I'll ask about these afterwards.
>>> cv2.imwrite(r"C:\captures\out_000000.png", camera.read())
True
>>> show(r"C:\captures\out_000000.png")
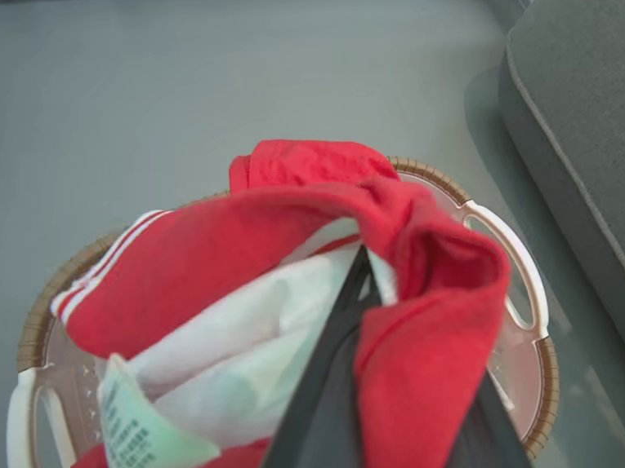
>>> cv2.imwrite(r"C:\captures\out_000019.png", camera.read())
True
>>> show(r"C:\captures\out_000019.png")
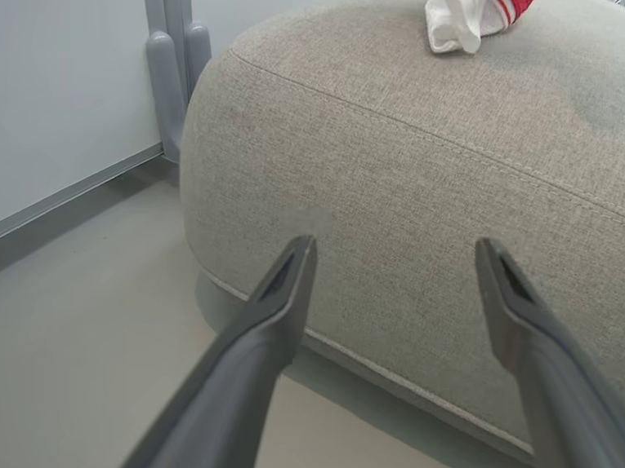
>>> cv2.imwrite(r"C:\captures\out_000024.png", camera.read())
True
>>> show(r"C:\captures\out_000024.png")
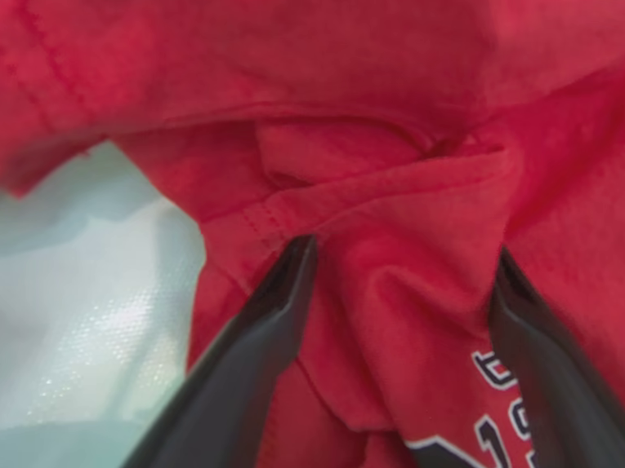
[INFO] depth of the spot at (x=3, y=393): 10.7 cm
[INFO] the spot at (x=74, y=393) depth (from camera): 11.6 cm
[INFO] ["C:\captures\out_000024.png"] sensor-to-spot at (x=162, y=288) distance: 11.9 cm
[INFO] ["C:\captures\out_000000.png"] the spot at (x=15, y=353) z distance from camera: 35.0 cm
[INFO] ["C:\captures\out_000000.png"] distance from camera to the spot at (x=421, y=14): 58.7 cm
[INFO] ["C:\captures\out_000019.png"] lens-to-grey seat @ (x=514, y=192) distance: 22.9 cm
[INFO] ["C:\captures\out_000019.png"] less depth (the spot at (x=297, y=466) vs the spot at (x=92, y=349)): The spot at (x=297, y=466)
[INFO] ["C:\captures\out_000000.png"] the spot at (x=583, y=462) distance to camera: 38.0 cm
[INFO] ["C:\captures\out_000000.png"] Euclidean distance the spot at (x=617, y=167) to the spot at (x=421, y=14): 40.0 cm
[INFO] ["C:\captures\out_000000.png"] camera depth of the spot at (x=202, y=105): 46.1 cm
